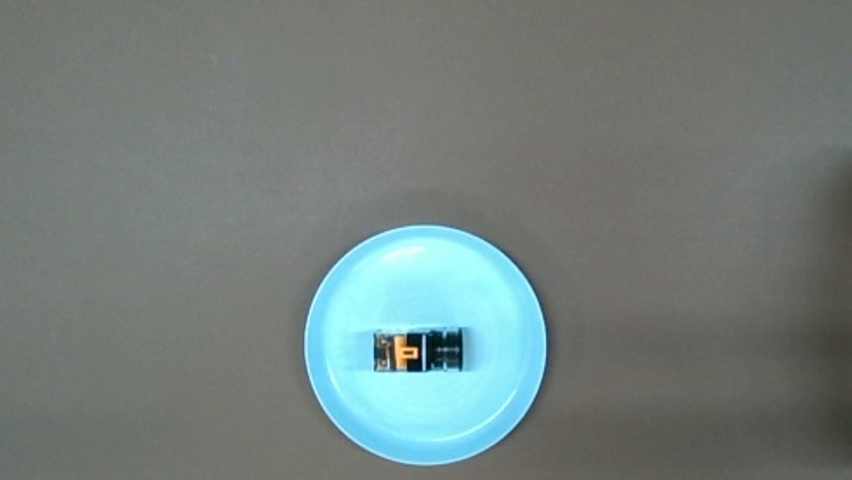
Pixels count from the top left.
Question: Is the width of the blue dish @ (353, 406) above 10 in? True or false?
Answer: false

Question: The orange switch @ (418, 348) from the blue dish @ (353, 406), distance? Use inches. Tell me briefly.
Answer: The real-world distance between the orange switch @ (418, 348) and the blue dish @ (353, 406) is approximately 3.2 in.

